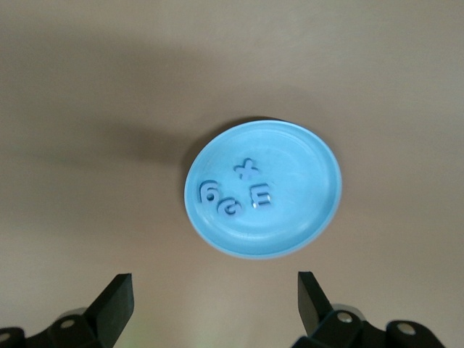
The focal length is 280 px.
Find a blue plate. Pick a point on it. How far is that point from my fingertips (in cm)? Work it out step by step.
Where the fingertips would meet: at (215, 277), depth ≈ 16.4 cm
Blue plate: at (263, 192), depth ≈ 37.0 cm
Ahead = object depth - fingertip depth = 37.0 - 16.4 = 20.6 cm
Right of the fingertips ≈ 5.0 cm
Down from the fingertips ≈ -3.7 cm
Straight-line distance = √(ahead² + right² + down²) = √(20.6² + 5.0² + (-3.7)²) = 21.5 cm
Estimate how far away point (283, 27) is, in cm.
29.4
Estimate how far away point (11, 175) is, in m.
0.35
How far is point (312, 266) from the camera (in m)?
0.44
